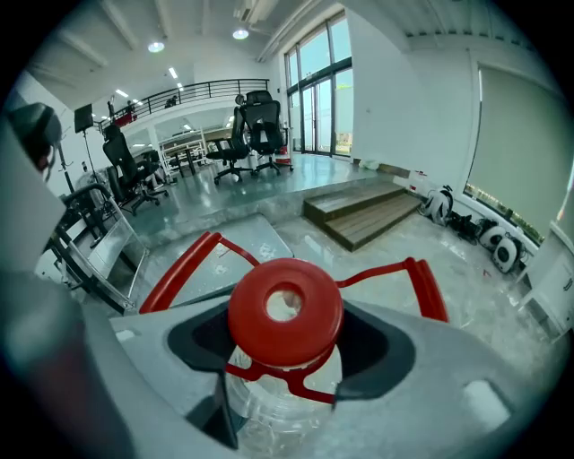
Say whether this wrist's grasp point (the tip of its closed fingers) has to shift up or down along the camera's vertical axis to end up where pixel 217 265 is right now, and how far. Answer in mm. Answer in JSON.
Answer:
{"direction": "down", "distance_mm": 145}

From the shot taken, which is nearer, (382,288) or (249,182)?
(382,288)

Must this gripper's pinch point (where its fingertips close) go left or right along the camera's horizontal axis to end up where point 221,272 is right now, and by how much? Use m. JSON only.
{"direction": "left", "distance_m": 0.362}

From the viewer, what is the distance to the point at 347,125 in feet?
9.274

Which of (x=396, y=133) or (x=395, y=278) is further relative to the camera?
(x=396, y=133)

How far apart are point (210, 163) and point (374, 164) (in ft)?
18.946

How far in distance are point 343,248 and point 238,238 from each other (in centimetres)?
79.1

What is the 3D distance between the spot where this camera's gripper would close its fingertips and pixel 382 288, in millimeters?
894

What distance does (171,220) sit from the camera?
100.3 cm

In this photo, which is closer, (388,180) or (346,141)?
(388,180)

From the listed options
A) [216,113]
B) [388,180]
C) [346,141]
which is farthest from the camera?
[216,113]

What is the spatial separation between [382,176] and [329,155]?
2275mm

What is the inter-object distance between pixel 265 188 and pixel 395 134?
8.385ft

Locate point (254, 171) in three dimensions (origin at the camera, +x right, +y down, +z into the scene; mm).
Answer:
(-558, -953, 2017)

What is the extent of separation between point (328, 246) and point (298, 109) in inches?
215.76

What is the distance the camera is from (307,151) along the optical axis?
4.559m

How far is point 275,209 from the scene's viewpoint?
127.7 centimetres

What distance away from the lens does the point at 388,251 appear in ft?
3.125

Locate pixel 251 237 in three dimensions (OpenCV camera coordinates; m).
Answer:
(-0.261, 0.039, 0.917)

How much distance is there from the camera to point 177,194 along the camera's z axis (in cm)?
168.3

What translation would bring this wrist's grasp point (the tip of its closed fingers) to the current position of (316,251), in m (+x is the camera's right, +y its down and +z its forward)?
(0.212, 0.101, 0.914)

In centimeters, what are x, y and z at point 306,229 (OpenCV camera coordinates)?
(15.8, -1.4, 125.5)

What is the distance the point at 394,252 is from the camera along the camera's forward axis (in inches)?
37.04

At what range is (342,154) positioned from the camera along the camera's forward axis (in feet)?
11.049

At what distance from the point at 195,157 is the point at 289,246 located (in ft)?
20.562

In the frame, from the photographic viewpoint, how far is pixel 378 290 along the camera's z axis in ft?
2.312

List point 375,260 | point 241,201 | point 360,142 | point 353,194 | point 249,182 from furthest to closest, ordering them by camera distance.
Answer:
point 360,142
point 249,182
point 353,194
point 241,201
point 375,260
